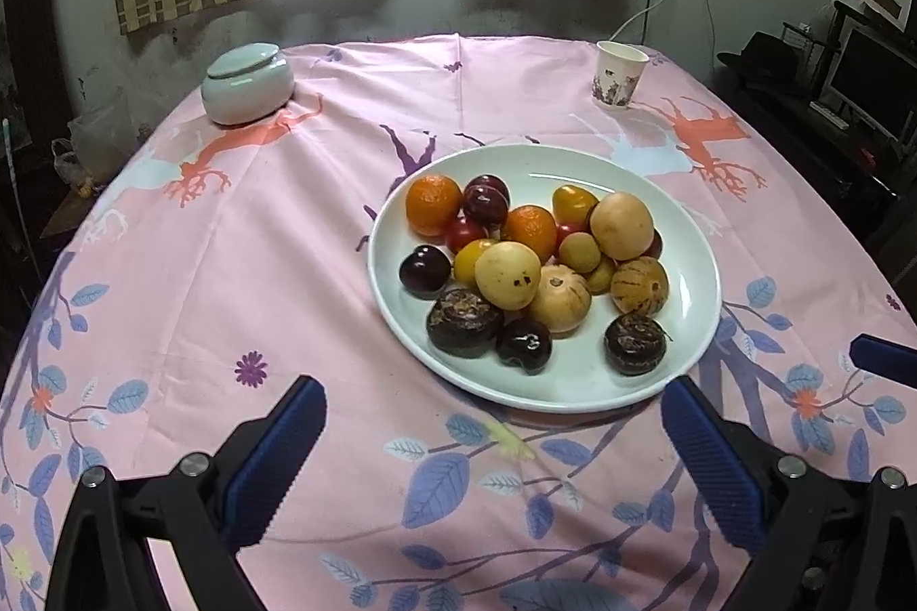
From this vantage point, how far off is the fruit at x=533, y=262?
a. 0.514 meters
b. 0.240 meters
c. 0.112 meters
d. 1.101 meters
b.
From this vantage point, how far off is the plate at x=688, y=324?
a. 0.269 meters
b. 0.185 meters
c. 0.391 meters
a.
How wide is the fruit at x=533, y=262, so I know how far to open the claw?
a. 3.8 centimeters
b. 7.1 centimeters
a.
